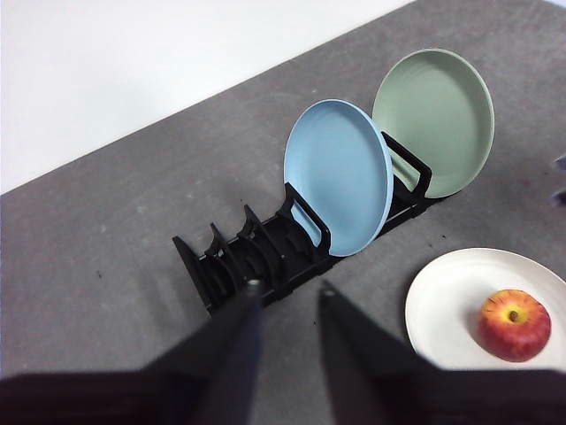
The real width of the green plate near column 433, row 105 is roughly 14.1 centimeters.
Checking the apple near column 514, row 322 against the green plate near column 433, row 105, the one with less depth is the apple.
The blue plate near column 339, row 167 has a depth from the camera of 52.9 centimeters.
